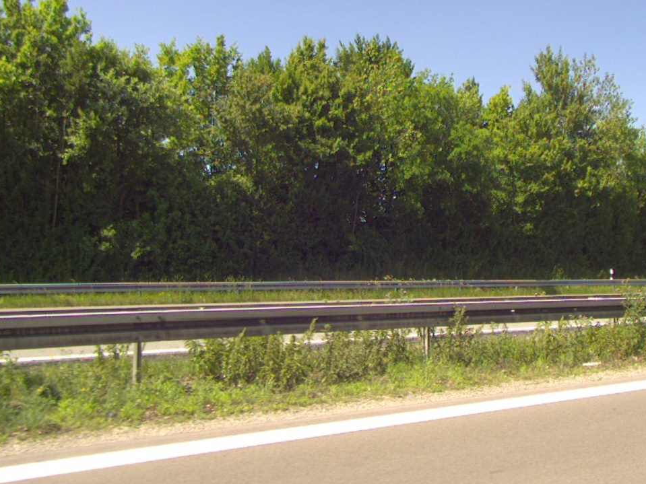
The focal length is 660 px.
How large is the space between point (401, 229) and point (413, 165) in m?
5.64

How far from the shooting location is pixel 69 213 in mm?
28221

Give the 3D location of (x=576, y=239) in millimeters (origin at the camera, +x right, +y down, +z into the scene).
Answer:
(16752, -134, 44186)

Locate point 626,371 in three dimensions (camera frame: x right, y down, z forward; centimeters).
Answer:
(371, 153, 819)

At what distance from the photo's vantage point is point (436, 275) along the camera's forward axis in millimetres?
32281

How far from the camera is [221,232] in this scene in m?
29.8

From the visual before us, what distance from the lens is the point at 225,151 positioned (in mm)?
36335

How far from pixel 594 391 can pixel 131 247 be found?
23630 millimetres

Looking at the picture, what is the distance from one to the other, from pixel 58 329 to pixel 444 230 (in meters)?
33.6

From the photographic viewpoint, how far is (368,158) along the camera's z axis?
36.8 m

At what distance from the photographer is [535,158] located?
136 ft

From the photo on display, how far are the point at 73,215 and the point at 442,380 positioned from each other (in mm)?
24313

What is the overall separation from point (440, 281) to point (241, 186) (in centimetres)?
1060

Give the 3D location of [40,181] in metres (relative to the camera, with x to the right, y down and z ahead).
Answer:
(-11.64, -2.38, 27.11)

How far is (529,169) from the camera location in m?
42.3

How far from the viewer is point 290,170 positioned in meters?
32.7

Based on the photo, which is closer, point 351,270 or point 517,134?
point 351,270

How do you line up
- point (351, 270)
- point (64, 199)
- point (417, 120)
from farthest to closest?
point (417, 120) → point (351, 270) → point (64, 199)

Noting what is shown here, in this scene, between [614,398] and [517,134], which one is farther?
[517,134]

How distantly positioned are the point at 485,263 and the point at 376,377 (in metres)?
34.6

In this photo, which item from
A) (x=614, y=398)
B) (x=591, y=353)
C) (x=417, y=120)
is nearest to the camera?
(x=614, y=398)

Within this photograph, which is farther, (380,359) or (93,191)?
(93,191)

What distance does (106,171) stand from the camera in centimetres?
2778
